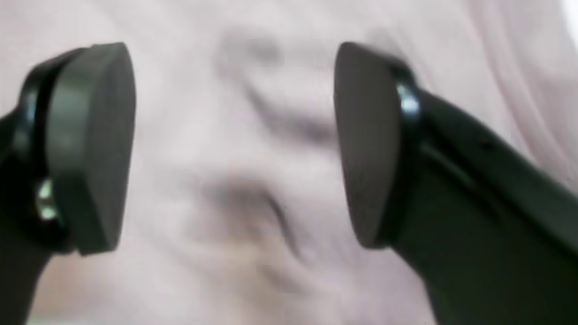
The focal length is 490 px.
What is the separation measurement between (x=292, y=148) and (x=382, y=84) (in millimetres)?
103

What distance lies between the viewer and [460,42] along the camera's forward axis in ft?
0.622

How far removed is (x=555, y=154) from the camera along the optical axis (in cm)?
18.9

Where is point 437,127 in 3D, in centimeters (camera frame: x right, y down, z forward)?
(2.4, -0.6, 8.3)

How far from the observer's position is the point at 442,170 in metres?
0.080

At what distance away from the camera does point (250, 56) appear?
0.191 metres

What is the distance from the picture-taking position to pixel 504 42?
189 millimetres

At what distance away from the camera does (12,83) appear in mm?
191

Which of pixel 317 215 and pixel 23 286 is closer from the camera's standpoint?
pixel 23 286

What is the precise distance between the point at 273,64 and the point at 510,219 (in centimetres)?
13.6

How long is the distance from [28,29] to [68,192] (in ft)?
0.487

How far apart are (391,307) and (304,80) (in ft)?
0.293

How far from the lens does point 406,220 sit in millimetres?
92

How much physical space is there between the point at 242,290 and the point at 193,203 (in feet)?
0.124

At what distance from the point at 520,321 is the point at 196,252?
0.457ft

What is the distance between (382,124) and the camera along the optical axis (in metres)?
0.091

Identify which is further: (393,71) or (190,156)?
(190,156)

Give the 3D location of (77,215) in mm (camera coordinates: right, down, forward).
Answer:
(-37, 9, 82)

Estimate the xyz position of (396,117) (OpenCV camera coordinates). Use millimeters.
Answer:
(18, -8, 85)

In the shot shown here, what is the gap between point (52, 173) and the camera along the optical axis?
0.250 feet
